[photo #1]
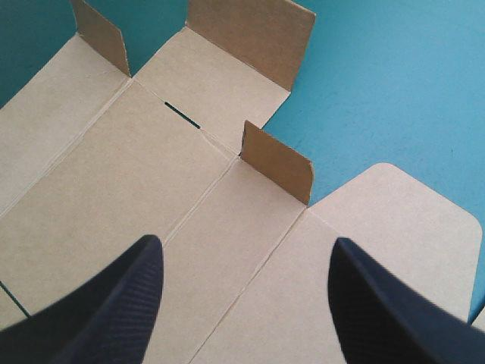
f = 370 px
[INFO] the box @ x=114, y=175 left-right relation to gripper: Left.
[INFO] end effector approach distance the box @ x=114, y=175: 30.8 cm.
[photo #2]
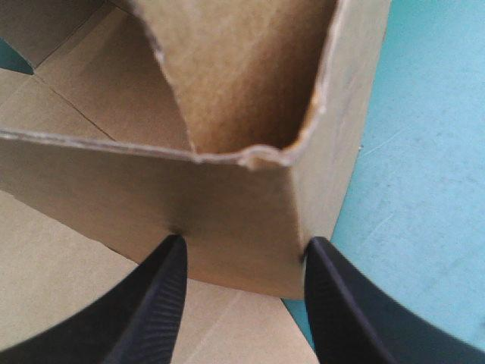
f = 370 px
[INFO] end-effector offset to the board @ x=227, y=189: 0.4 cm to the left; 4.0 cm up; 3.0 cm back.
